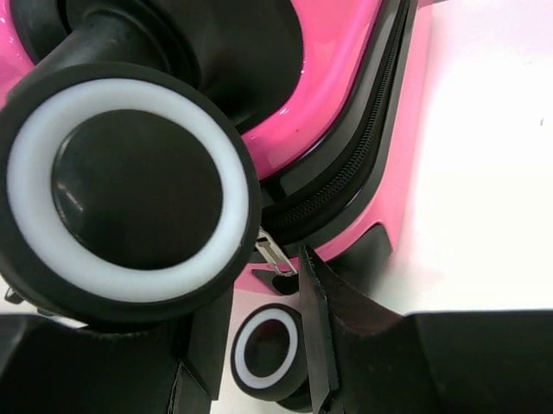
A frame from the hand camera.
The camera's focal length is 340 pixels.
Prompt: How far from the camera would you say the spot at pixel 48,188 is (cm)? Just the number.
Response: 6.2

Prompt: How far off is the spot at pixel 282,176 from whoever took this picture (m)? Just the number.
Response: 0.127

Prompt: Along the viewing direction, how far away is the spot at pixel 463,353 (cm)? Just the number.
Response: 3.1

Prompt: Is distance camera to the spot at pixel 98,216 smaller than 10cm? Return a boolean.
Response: true

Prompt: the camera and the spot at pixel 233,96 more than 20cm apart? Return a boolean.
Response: false

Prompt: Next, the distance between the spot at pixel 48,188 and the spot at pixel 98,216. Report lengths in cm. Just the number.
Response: 1.0

